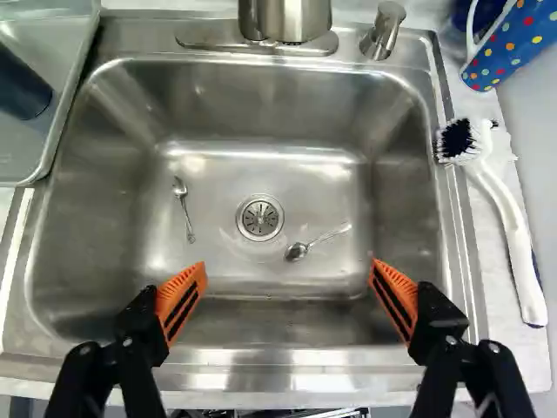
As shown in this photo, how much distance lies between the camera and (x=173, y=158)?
0.482 metres

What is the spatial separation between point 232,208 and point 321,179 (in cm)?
21.9

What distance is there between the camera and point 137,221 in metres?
0.428

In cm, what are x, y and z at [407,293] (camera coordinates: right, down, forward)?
(7.7, 4.9, 13.1)

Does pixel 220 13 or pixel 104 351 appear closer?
pixel 104 351

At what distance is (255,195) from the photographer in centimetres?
48.9

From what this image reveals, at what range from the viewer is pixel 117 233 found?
1.242ft

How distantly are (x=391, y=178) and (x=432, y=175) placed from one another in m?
0.095

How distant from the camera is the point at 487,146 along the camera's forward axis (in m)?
0.258

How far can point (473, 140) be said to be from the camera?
0.837ft

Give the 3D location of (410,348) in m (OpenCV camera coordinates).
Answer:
(0.073, 0.078, 0.121)

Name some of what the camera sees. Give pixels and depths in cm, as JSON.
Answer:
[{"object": "single drain", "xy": [260, 218], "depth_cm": 48.2}, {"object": "tray", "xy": [65, 97], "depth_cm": 27.4}]

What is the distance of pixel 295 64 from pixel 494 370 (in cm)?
39.9

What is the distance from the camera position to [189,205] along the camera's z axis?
475 mm

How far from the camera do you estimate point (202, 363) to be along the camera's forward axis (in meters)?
0.227

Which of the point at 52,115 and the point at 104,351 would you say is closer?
the point at 104,351

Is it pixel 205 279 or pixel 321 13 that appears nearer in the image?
pixel 321 13

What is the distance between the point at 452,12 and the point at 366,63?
0.561 ft
